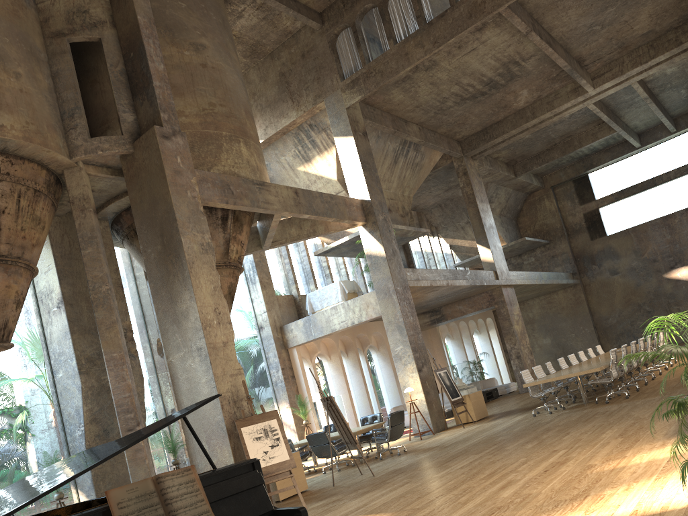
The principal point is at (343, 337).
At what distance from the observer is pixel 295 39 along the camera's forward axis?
16.4 metres

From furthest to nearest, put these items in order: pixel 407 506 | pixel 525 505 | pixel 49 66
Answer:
pixel 49 66, pixel 407 506, pixel 525 505

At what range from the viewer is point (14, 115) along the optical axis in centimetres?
880

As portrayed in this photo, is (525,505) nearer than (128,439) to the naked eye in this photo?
No

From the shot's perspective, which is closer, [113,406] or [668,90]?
[113,406]

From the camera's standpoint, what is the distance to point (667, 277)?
85.9 ft

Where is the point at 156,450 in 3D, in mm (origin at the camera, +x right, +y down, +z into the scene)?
(-13347, 8035, 42117)

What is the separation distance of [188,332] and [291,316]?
9460 millimetres

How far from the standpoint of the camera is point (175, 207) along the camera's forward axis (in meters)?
9.45

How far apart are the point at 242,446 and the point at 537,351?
23.7 metres

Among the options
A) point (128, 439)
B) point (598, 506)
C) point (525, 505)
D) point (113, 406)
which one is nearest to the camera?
point (128, 439)

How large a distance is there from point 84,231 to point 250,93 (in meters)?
9.68

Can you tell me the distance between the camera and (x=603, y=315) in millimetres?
27929

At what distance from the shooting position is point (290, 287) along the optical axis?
63.1 ft

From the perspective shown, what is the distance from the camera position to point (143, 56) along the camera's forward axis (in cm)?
989

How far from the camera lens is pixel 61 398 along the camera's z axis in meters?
11.7

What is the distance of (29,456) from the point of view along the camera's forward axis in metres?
42.8

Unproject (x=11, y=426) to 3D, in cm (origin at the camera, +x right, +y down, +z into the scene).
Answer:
(-2429, 645, 4308)

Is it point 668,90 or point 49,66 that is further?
point 668,90

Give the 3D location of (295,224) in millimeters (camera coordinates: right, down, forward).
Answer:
(-1255, -2972, 15424)

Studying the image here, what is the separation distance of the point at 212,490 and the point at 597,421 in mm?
8843

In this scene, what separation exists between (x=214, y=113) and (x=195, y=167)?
1.39 meters

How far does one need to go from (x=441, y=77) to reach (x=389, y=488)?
12427mm
